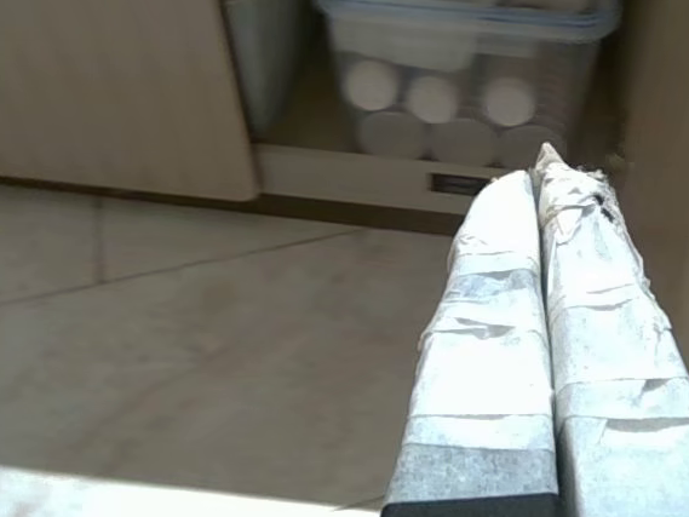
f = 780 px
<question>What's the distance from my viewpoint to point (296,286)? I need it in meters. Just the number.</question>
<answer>0.928</answer>
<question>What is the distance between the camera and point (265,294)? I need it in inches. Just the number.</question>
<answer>36.4</answer>
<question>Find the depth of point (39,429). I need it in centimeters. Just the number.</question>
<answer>84.4</answer>
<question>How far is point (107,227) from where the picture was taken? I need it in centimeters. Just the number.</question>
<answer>101.0</answer>
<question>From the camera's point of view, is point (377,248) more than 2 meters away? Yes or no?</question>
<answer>No</answer>
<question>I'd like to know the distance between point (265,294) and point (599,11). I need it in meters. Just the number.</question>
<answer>0.482</answer>
